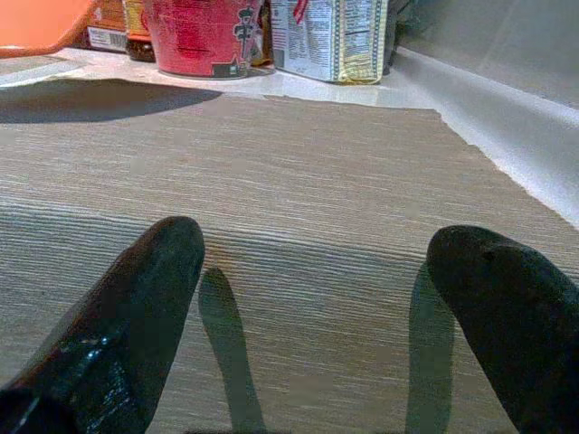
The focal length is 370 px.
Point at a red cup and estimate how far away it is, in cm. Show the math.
Pixel: (202, 38)
Endpoints: (152, 39), (252, 39)
Apparent size = 252 - 152 = 100 px
Real size ≈ 10.4 cm
Depth = focal length * real size / apparent size = 370 * 10.4 / 100 = 38.5 cm
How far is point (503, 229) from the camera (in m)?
0.13
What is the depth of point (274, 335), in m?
0.14
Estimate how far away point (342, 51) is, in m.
0.40
